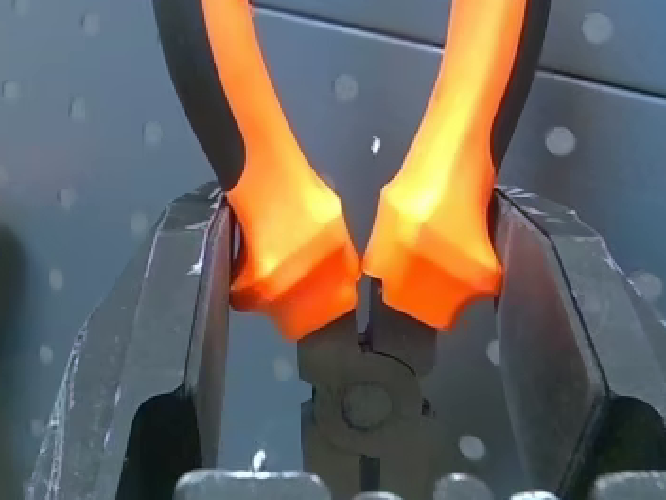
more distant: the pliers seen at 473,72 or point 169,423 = the pliers seen at 473,72
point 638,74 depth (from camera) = 15.2 cm
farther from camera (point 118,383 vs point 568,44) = point 568,44
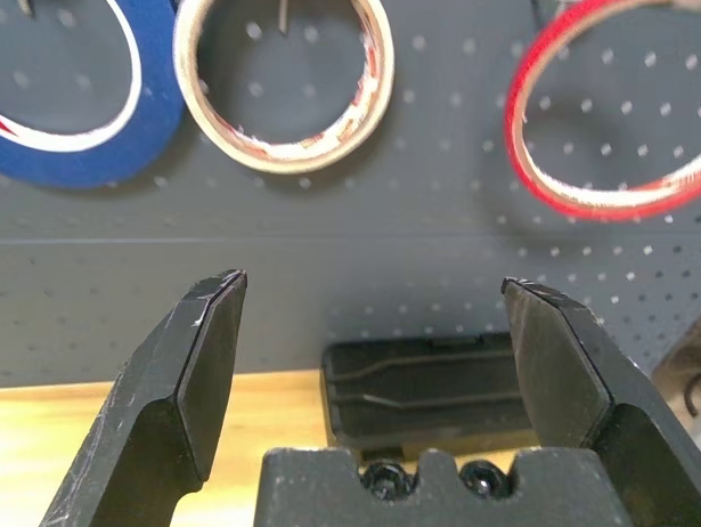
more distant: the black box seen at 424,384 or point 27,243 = the black box seen at 424,384
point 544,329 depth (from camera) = 10.5 cm
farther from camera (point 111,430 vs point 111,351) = point 111,351
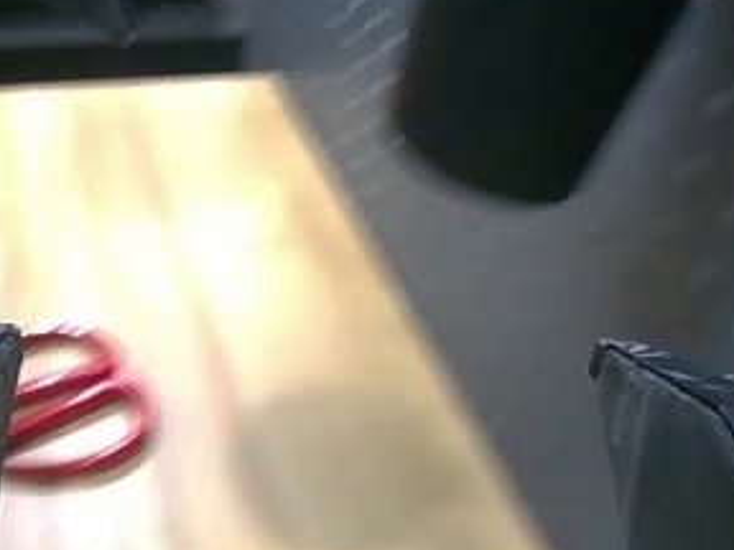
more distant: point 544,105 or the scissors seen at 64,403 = the scissors seen at 64,403
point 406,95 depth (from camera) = 28.3 cm
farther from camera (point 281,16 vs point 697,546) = point 281,16
